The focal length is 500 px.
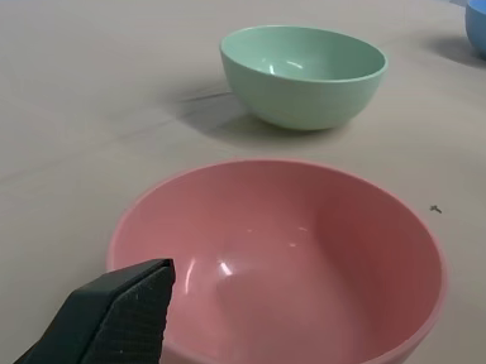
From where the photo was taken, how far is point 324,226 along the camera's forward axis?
0.827 feet

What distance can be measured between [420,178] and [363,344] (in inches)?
6.56

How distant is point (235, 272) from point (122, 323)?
0.566 feet

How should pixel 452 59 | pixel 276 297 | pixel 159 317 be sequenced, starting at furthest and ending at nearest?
1. pixel 452 59
2. pixel 276 297
3. pixel 159 317

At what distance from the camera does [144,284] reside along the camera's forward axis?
88 millimetres

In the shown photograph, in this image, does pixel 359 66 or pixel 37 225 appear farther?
pixel 359 66

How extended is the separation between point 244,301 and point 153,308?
14.8 cm

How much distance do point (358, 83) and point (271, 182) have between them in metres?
0.139

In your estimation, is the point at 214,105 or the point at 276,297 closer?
the point at 276,297

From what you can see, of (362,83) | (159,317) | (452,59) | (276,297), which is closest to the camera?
(159,317)

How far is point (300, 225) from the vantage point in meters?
0.258

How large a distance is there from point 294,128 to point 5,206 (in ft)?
0.663

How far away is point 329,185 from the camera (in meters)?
0.249

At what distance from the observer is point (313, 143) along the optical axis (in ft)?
1.234

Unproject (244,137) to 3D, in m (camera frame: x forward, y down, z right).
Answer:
(0.383, -0.033, 0.002)

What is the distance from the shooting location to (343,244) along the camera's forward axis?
0.802ft

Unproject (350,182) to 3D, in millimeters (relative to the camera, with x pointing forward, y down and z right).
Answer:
(242, 0, 53)

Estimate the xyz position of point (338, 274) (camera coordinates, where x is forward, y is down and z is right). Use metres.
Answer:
(0.242, 0.046, 0.047)

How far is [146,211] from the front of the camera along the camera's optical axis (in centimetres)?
22.0

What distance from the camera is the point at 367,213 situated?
0.235 metres

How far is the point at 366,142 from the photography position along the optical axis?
0.381 metres

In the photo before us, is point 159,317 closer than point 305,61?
Yes
